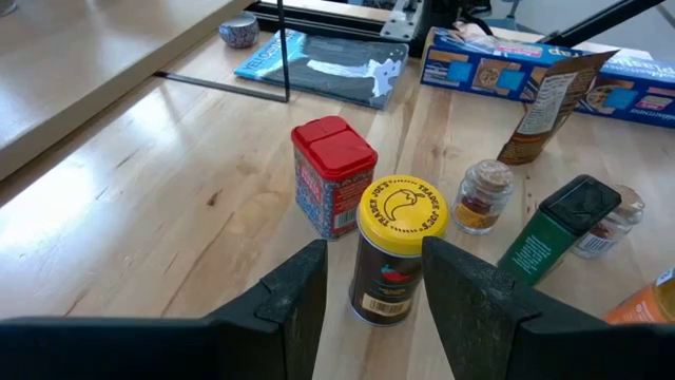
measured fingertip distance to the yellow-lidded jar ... 0.07 m
